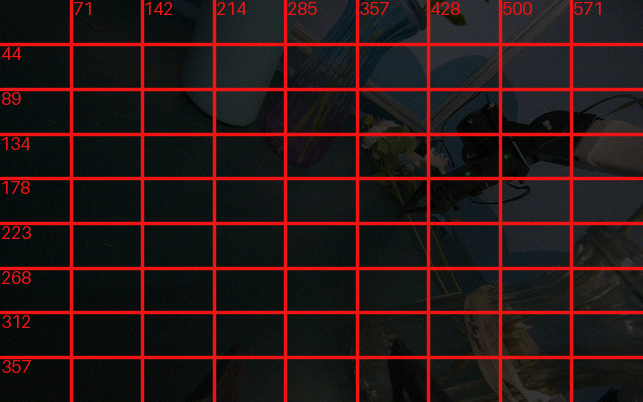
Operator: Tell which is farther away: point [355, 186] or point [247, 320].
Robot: point [355, 186]
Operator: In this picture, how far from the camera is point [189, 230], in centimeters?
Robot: 19.3
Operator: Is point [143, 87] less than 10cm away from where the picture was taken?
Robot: No.
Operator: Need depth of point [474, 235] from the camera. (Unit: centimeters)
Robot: 65.8
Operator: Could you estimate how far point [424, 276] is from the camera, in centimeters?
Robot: 40.6
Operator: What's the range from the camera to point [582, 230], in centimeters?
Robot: 51.0
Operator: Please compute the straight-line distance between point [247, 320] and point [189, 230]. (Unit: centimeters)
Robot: 8.7
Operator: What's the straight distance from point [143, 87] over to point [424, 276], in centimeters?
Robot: 47.2
